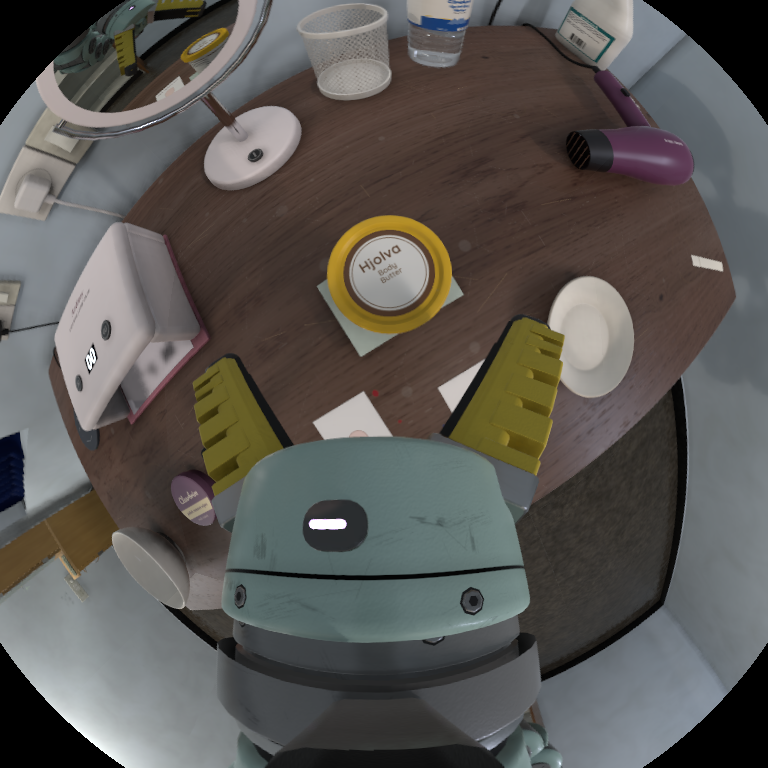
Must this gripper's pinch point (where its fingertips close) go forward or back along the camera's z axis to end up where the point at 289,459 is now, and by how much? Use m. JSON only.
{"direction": "back", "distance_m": 0.071}

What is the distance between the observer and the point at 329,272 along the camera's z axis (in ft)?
0.479

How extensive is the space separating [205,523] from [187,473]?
0.207 feet

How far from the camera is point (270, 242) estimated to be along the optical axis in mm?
218

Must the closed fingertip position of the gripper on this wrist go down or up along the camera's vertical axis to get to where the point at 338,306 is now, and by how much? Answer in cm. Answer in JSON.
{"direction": "up", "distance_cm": 3.2}

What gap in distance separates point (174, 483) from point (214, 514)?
0.061 m

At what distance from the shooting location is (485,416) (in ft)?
0.222

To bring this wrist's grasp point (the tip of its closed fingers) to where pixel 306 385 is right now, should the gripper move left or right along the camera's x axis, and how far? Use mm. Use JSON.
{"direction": "left", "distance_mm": 63}

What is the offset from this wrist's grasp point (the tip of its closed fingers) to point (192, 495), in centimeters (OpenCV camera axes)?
(-20.8, 13.5, 12.5)

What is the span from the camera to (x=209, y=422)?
0.257 feet

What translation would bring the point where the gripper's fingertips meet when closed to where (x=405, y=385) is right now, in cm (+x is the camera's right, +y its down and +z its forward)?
(2.3, 1.2, 11.6)

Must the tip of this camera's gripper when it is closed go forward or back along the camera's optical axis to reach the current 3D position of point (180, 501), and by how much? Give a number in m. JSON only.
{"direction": "forward", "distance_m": 0.128}

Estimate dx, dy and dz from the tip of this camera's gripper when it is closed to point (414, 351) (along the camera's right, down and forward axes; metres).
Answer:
(0.030, -0.016, 0.111)

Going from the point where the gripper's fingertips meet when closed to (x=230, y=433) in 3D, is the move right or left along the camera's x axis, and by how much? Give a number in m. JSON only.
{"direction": "left", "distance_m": 0.042}

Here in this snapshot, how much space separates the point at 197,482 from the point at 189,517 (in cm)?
6.3

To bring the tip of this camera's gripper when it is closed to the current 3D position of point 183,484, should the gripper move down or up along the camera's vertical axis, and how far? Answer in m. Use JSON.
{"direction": "down", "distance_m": 0.122}

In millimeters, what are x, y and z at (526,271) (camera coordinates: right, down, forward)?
(126, -100, 211)

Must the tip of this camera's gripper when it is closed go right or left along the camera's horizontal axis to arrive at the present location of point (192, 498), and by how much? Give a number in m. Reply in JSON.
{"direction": "left", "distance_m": 0.210}

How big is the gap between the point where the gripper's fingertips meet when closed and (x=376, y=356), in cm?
11.4

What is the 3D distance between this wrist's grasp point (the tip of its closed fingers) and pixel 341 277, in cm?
6.1
